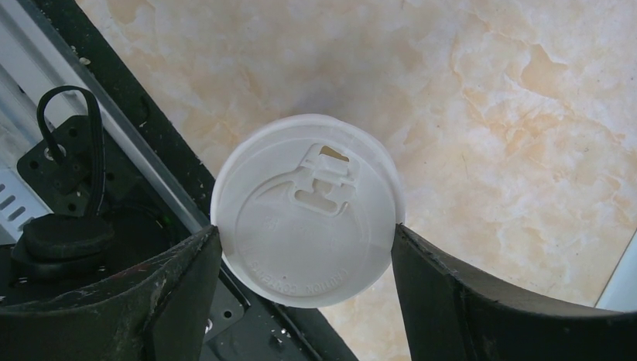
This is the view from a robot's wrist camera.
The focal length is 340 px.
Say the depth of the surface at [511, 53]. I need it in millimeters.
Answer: ~240 mm.
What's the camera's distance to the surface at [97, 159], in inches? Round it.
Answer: ~9 in.
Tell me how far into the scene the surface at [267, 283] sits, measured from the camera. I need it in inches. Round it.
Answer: ~6 in.
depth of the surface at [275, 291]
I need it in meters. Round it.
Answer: ~0.15 m.
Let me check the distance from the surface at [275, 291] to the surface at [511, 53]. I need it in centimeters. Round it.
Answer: ~23 cm.
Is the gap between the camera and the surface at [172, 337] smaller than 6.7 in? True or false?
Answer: True.
